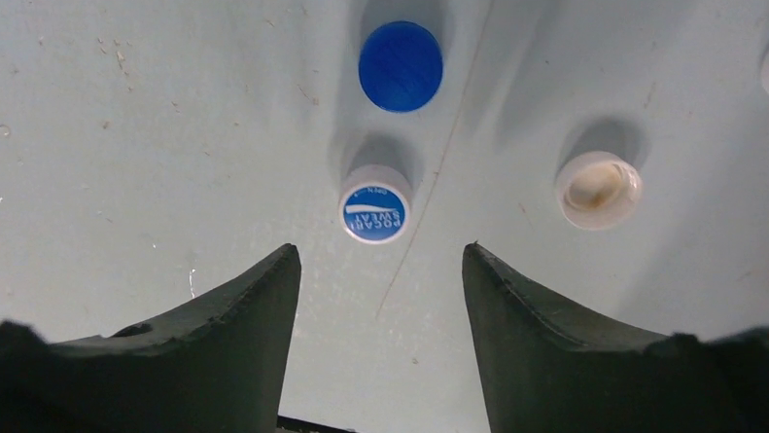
[request] Rotate this picture by 180°. Which side is the blue cap at pixel column 400, row 62 on relative to the white bottle cap at pixel column 597, row 181, left or right?
[reply] Right
[request] If you ran np.flipud on the photo, which side would the white bottle cap at pixel column 597, row 181 appear on, right or left?
[reply] Right
